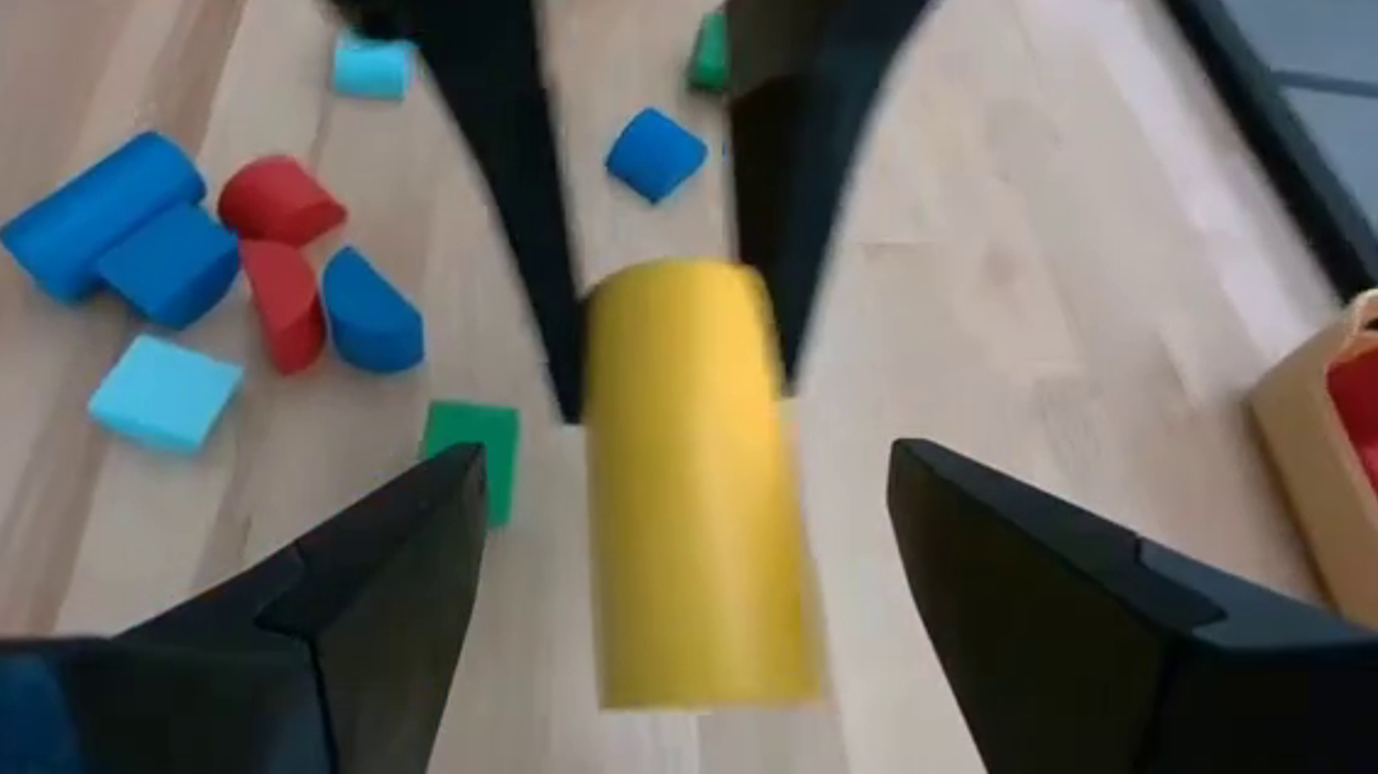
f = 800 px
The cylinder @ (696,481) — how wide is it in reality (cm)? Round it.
3 centimetres

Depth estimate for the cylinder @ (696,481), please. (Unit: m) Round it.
0.10 metres

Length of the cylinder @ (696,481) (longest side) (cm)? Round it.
6 centimetres

